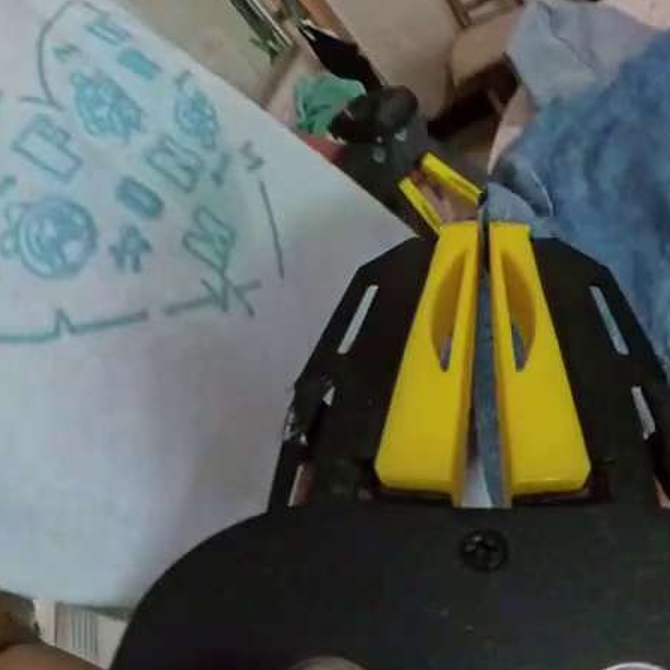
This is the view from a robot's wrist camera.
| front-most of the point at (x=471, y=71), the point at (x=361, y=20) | the point at (x=471, y=71) |
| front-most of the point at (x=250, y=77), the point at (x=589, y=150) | the point at (x=589, y=150) |
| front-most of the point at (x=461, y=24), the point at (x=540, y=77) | the point at (x=540, y=77) |
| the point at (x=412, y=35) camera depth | 6 feet |
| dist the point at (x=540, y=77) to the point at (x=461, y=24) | 5 feet |
